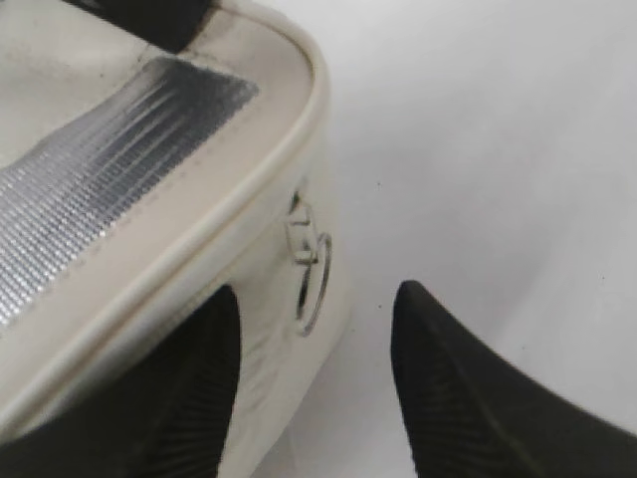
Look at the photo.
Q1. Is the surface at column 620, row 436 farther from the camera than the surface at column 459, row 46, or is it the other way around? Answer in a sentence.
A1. Between the surface at column 620, row 436 and the surface at column 459, row 46, the object deeper in the scene is the surface at column 459, row 46.

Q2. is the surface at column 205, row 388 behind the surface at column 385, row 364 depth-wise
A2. no

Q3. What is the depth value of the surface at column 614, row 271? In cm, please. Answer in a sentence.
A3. From where the picture was taken, the surface at column 614, row 271 is about 17 centimetres away.

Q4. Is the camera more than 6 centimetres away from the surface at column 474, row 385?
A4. yes

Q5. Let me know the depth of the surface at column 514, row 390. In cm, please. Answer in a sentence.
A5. The camera's distance to the surface at column 514, row 390 comes out to 7 centimetres.

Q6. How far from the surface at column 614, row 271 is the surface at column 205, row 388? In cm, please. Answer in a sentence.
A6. The actual distance between the surface at column 205, row 388 and the surface at column 614, row 271 is close to 15 centimetres.

